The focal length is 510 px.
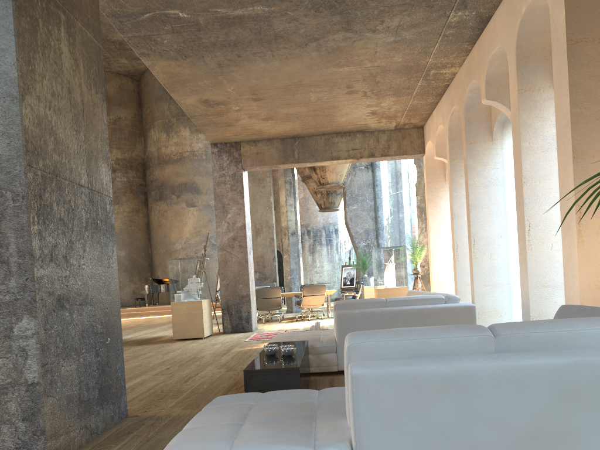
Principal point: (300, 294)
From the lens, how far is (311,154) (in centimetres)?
1029

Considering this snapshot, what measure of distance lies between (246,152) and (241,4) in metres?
5.01

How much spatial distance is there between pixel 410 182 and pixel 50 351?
37618 millimetres

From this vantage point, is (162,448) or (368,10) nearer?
(162,448)

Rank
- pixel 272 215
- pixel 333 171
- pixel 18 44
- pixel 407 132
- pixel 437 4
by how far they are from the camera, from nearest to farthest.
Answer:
pixel 18 44, pixel 437 4, pixel 407 132, pixel 333 171, pixel 272 215

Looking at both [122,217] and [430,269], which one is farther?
[122,217]

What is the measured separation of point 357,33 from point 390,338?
214 inches

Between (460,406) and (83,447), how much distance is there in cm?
239

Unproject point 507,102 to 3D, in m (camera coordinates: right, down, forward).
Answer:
(2.57, -2.37, 6.36)

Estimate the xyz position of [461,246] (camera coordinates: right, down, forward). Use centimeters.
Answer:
(261, -77, 833)

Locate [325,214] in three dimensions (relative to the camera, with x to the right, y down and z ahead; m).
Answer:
(1.18, -3.71, 23.76)

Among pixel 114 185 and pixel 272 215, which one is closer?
pixel 272 215

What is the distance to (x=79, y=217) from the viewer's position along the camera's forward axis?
130 inches

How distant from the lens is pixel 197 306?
31.4 ft

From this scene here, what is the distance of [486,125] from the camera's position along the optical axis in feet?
24.0

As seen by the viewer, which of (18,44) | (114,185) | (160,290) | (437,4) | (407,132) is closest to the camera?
(18,44)

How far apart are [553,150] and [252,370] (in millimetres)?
4064

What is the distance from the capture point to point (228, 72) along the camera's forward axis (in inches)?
277

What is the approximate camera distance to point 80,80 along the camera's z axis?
11.3 ft

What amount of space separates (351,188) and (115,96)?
47.7ft

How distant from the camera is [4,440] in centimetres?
277

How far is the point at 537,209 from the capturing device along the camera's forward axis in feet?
17.6

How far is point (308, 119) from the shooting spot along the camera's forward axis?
9.26m
